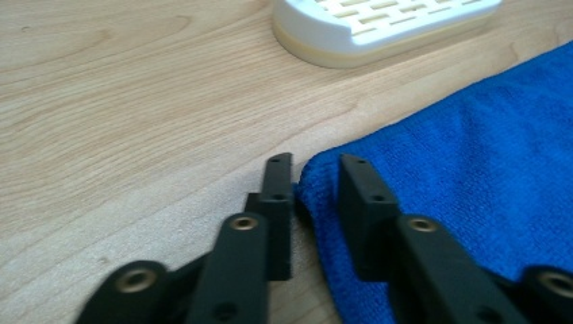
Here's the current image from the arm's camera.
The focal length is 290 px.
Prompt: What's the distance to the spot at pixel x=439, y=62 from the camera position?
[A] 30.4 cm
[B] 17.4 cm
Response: [B]

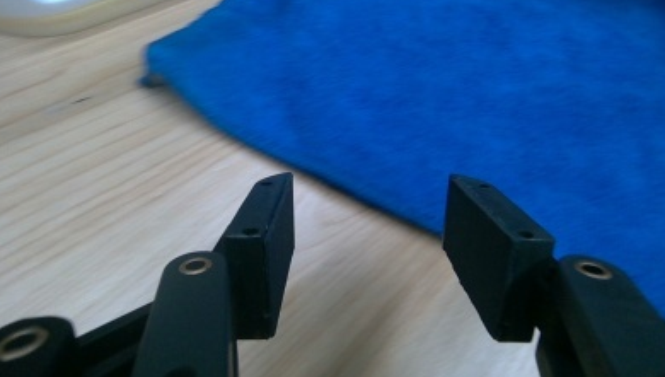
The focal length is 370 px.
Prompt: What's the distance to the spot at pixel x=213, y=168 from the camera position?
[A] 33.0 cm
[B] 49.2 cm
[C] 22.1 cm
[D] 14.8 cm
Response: [D]

